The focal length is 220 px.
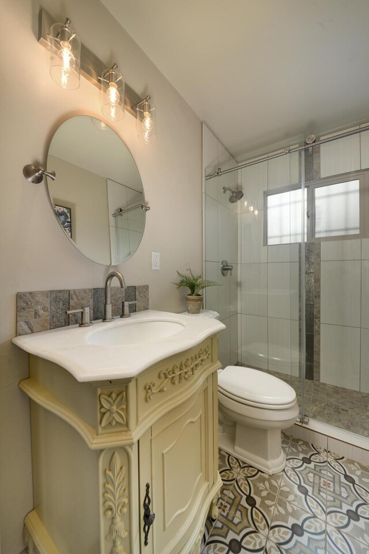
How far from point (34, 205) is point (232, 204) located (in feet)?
5.16

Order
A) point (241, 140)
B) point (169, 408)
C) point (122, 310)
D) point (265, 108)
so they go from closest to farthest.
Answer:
point (169, 408) → point (122, 310) → point (265, 108) → point (241, 140)

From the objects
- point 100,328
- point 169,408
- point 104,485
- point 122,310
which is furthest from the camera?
point 122,310

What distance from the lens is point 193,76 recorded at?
4.62 feet

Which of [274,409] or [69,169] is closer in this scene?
[69,169]

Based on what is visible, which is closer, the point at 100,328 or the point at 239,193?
the point at 100,328

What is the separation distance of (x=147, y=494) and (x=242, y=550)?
25.4 inches

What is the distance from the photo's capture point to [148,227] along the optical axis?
1.29m

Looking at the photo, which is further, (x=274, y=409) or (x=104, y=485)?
(x=274, y=409)

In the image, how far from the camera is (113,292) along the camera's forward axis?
1.06m

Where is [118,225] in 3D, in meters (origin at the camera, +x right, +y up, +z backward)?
(-0.33, 0.26, -1.10)

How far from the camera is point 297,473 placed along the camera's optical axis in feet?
3.94

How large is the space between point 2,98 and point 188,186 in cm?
110

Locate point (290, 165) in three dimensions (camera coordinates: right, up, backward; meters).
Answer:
(0.81, 0.85, -1.69)

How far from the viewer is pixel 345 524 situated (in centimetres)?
94

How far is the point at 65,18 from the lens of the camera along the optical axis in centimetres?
88

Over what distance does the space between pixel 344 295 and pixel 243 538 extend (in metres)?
1.71

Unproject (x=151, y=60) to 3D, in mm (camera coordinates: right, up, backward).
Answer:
(-197, 1282, -1311)

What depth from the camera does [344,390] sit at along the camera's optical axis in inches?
70.5

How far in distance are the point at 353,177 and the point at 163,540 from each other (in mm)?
2424

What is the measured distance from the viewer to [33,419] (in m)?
0.78

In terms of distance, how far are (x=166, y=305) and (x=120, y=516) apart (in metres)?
0.97

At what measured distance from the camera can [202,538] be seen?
88cm
